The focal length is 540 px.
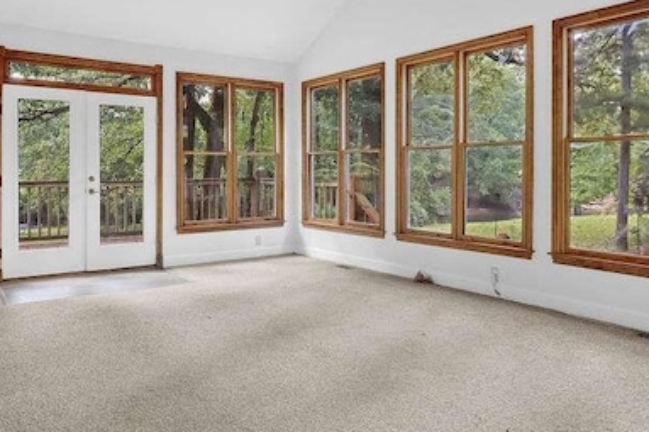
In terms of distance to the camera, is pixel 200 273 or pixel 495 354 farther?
pixel 200 273

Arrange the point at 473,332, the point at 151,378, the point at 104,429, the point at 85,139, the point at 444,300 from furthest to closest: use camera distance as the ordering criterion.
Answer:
the point at 85,139 > the point at 444,300 > the point at 473,332 > the point at 151,378 > the point at 104,429

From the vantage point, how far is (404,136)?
5.94 m

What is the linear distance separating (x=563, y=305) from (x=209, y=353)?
2.90 m

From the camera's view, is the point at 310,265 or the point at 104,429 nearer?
the point at 104,429

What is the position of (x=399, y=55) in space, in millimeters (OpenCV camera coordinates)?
(810, -1776, 5864)

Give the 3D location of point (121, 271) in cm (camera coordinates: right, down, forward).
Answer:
(-235, 64, 612)

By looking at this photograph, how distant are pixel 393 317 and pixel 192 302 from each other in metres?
1.77

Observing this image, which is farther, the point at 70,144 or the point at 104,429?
the point at 70,144

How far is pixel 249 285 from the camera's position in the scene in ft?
18.1

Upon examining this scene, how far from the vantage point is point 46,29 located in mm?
5480

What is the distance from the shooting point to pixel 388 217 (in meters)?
6.16

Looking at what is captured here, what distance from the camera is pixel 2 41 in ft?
17.2

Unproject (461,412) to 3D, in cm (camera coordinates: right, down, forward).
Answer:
(65, 94, 272)

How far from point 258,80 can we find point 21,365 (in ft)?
15.9

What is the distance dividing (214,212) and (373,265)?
7.17ft

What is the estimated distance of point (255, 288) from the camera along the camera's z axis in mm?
5359

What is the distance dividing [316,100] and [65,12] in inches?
129

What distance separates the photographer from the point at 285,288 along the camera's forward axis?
5.37 metres

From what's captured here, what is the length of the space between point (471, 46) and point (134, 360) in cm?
403

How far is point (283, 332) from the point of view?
394 cm

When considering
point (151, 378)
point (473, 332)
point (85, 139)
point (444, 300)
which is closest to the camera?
point (151, 378)

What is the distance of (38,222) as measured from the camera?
18.6 ft
